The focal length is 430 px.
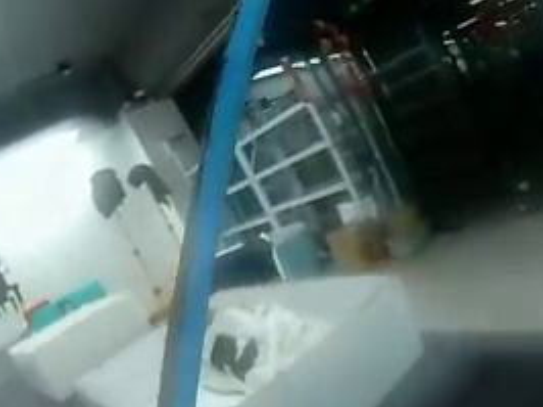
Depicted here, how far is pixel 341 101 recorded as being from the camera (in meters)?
3.471

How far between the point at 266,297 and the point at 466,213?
353.5 centimetres

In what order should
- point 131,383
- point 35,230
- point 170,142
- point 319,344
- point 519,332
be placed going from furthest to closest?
1. point 170,142
2. point 35,230
3. point 131,383
4. point 519,332
5. point 319,344

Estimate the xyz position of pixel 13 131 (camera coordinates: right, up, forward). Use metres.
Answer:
(-2.849, 0.951, 4.248)

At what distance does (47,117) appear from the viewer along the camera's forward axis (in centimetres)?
450.9

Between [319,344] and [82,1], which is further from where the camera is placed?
[82,1]

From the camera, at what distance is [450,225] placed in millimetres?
3532

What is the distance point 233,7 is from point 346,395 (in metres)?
4.420

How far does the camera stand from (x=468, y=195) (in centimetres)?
398.9

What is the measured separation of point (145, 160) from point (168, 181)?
14.38 inches

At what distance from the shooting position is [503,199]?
11.529 feet

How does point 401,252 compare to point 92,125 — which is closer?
point 401,252

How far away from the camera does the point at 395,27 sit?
3.983m

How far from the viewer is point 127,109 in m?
5.029

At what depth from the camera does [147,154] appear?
4.997 meters

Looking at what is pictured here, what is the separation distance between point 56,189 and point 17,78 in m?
1.368

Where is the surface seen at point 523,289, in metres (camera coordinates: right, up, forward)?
(1.333, -0.354, 1.940)

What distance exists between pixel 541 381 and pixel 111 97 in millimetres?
5398

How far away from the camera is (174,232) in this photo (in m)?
4.851

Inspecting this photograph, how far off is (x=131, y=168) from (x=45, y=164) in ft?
3.276

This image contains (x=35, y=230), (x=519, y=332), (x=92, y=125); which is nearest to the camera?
(x=519, y=332)

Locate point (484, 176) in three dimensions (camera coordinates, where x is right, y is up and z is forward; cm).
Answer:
(207.8, 35.1, 383.5)
